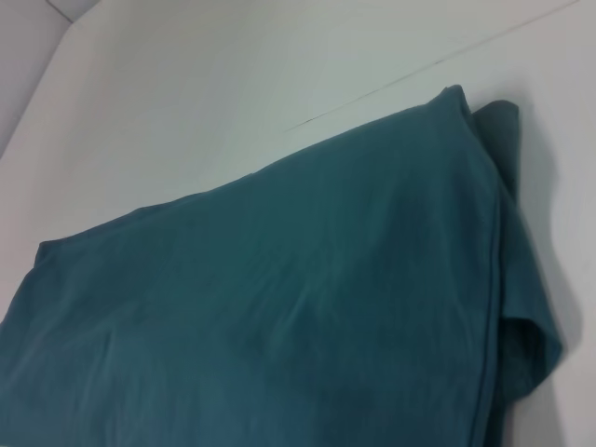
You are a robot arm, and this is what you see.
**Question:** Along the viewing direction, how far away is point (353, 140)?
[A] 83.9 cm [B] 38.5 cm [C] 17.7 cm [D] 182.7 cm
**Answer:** B

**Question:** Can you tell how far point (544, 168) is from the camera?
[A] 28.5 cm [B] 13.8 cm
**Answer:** A

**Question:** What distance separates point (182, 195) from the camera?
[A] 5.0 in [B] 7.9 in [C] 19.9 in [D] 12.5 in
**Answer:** C

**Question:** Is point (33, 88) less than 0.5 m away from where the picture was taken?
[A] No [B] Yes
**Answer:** A

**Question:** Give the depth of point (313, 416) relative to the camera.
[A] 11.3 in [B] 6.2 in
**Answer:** A

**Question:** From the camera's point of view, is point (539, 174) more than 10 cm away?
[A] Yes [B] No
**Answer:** A

